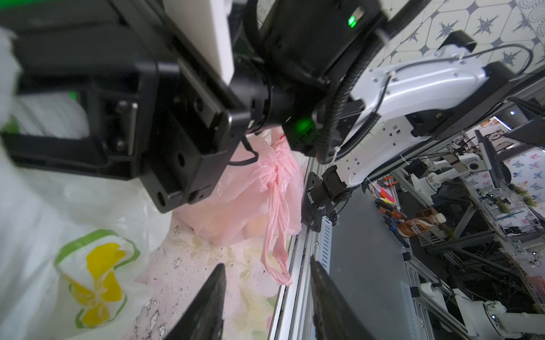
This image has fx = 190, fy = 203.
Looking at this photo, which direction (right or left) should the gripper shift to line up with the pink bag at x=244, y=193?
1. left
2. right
1
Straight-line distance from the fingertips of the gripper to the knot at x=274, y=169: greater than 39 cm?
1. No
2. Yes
1
